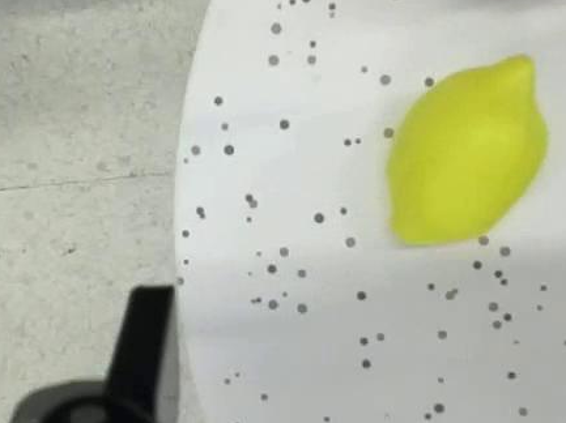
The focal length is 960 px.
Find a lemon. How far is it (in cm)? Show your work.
Position in the image: (468, 150)
Edge pixels: (448, 76), (481, 236)
Apparent size = √((481 − 448)² + (236 − 76)²) = 163 px
Actual size ≈ 4.6 cm
Distance from the camera = focal length × actual size / apparent size = 960 × 4.6 / 163 = 27.1 cm
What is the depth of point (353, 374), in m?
0.296
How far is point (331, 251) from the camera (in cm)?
28.9
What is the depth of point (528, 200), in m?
0.278
